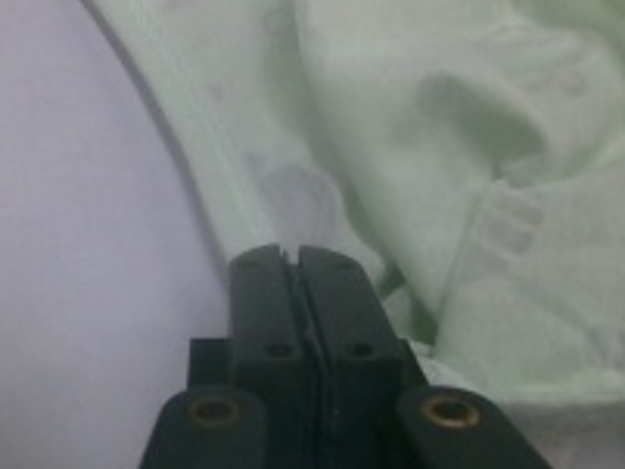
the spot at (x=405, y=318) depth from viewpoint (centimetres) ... 10
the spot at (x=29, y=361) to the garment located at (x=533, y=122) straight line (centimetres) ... 9
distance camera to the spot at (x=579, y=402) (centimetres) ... 10
